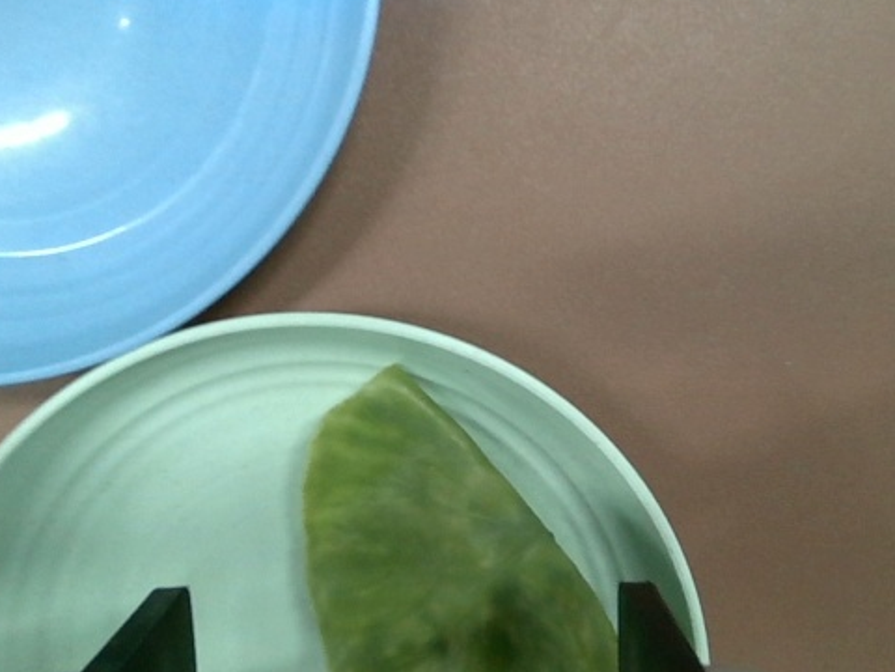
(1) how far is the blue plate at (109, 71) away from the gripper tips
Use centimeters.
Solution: The gap is 14.6 cm.
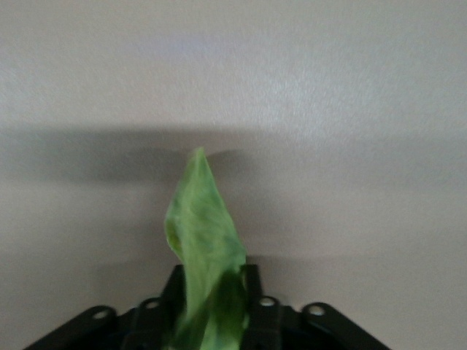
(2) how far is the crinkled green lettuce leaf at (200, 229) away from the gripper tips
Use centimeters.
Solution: The gap is 5.0 cm.
